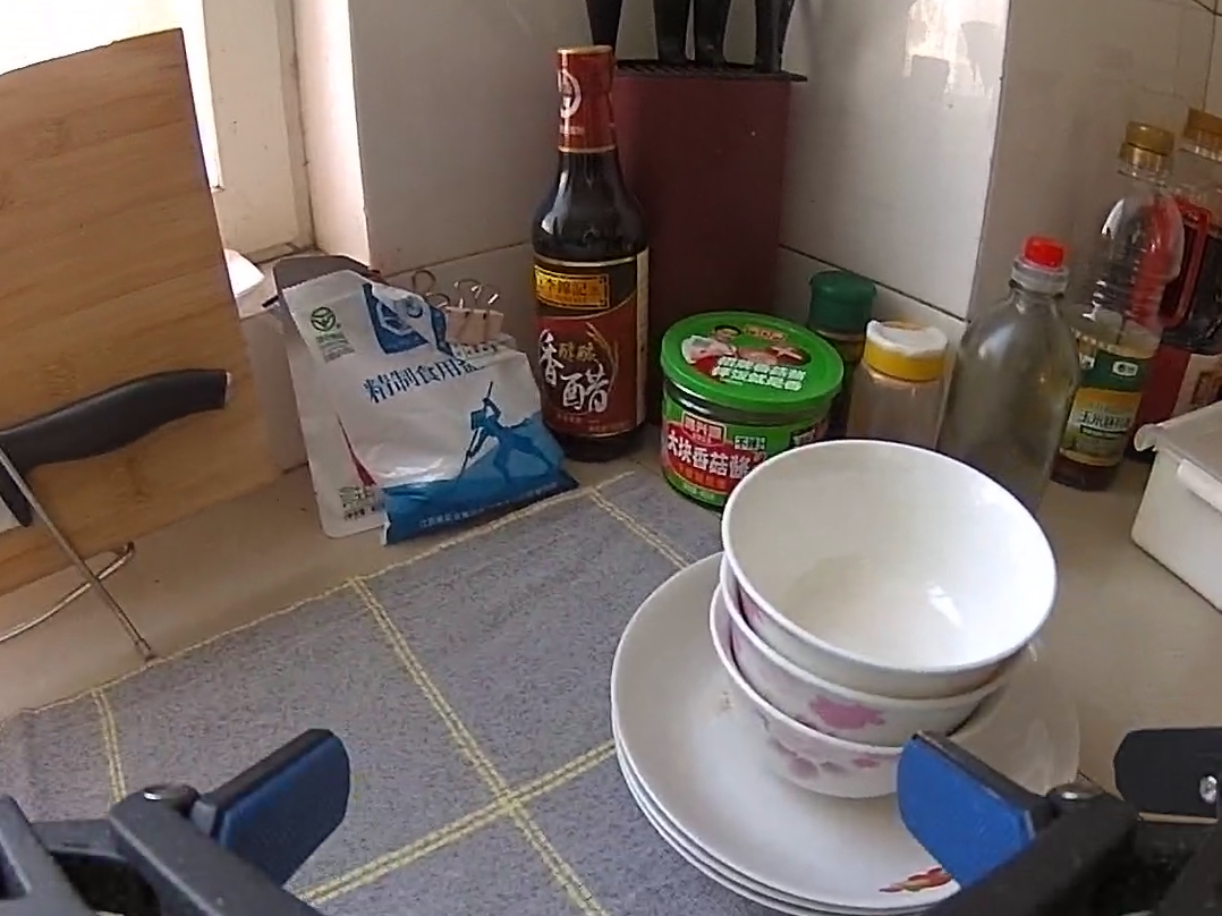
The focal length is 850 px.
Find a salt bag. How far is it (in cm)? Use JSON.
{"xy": [441, 418], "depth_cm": 44.5}
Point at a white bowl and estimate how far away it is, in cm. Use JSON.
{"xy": [882, 567], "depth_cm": 30.0}
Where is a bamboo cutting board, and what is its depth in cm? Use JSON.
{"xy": [7, 249], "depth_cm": 30.5}
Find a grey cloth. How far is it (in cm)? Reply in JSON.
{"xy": [492, 838], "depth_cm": 30.3}
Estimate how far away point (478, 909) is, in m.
0.277
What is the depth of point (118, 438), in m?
0.340
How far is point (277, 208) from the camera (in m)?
0.518
